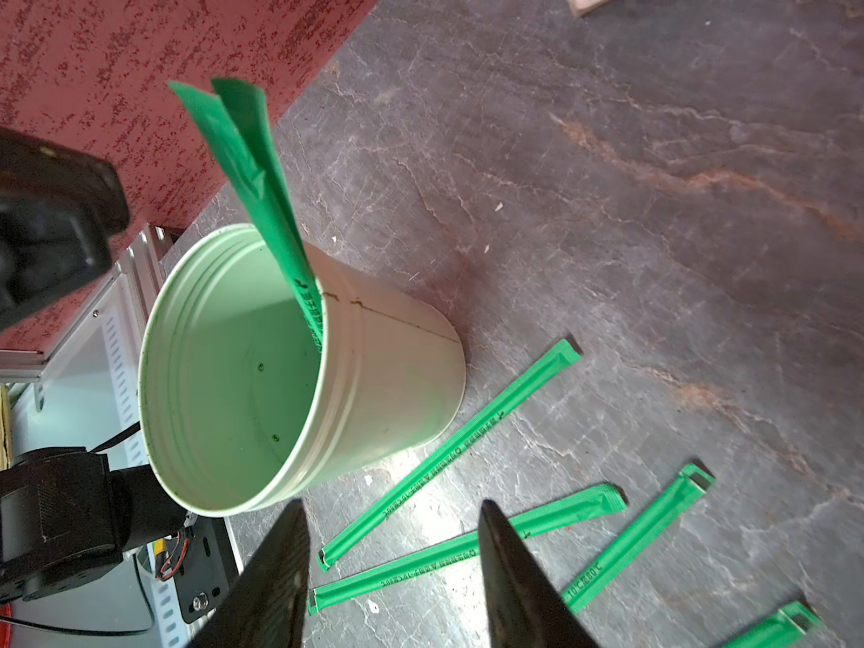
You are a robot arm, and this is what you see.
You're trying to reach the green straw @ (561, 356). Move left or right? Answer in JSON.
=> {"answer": "right"}
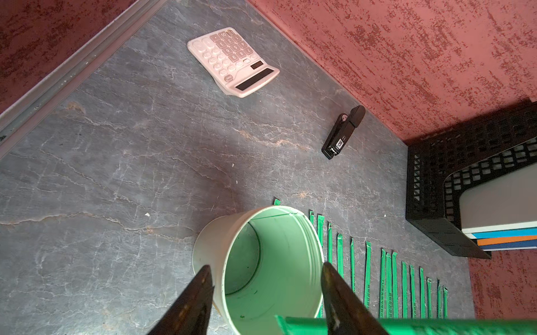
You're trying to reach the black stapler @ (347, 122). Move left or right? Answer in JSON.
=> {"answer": "right"}
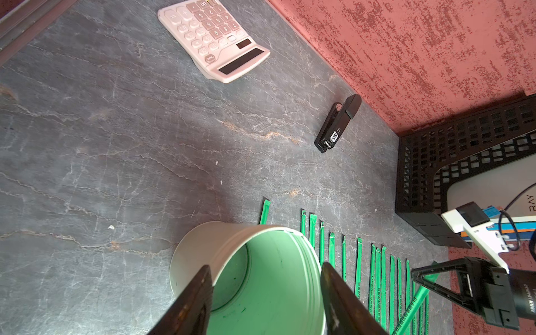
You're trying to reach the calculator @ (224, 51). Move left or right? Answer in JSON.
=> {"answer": "left"}
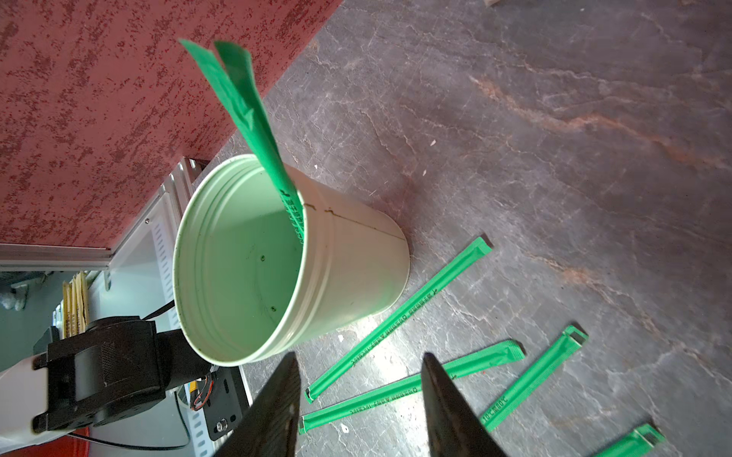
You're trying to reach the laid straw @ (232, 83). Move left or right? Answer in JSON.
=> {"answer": "left"}
